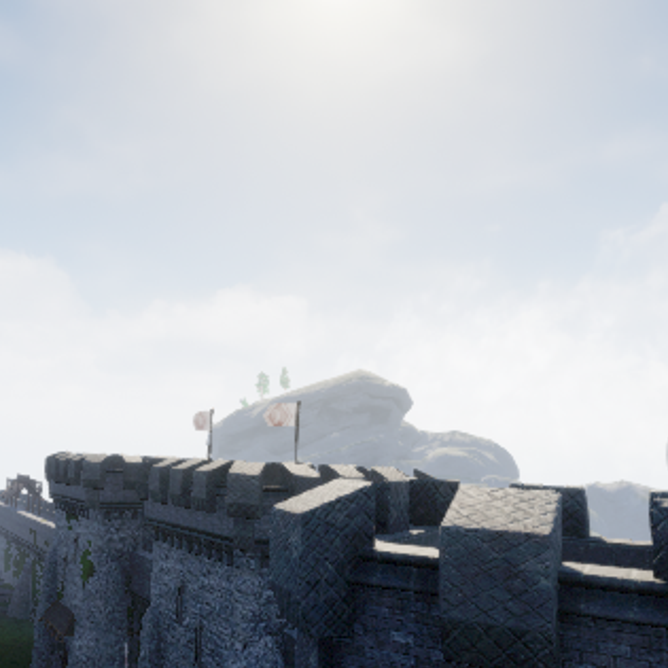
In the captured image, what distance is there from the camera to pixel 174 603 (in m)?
31.7

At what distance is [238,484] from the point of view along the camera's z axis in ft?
88.9

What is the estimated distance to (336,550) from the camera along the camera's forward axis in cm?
1006

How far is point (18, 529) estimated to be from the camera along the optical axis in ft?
228

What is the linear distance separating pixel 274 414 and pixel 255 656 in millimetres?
17837

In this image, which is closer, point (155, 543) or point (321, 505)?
point (321, 505)

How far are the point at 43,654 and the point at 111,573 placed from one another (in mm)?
11111

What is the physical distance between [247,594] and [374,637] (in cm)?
1899

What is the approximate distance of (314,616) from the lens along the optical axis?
9755 millimetres

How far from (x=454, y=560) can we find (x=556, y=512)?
1.49 metres

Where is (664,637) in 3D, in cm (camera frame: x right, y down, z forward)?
(382, 369, 869)

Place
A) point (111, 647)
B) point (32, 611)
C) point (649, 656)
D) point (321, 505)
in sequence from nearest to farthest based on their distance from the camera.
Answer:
point (649, 656)
point (321, 505)
point (111, 647)
point (32, 611)

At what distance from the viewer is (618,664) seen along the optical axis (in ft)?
28.8

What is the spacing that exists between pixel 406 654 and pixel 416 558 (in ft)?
4.42

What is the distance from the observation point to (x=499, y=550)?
9017 millimetres

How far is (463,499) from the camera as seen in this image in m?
10.1

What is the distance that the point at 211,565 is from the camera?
2940cm

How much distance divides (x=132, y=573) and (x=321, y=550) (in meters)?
38.1

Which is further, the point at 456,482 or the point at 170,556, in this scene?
the point at 170,556

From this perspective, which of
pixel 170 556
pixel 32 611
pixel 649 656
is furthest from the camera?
pixel 32 611

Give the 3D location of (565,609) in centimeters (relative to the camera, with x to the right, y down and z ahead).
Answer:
(281, 356, 902)

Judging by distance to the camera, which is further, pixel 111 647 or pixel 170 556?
pixel 111 647

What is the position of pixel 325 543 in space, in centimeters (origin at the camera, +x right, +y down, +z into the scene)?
(-20, 319, 1002)
